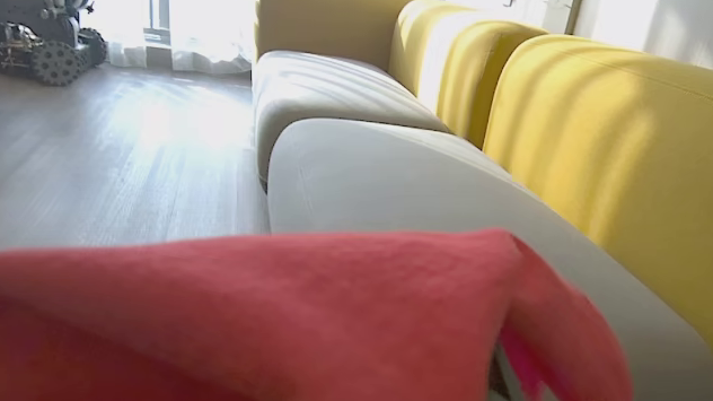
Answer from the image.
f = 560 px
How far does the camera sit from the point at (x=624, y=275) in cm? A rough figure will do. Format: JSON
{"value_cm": 88}
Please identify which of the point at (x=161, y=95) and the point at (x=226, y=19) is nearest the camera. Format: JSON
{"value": "point at (x=161, y=95)"}
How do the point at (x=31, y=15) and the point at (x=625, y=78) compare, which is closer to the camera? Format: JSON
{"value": "point at (x=625, y=78)"}
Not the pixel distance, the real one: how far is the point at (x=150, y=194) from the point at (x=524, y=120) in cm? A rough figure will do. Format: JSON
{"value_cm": 117}
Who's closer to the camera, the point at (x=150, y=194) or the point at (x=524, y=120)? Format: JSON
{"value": "point at (x=524, y=120)"}
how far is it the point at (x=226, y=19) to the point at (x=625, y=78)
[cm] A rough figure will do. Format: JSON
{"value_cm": 302}
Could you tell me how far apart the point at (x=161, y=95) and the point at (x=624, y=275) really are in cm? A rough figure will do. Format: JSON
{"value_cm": 265}
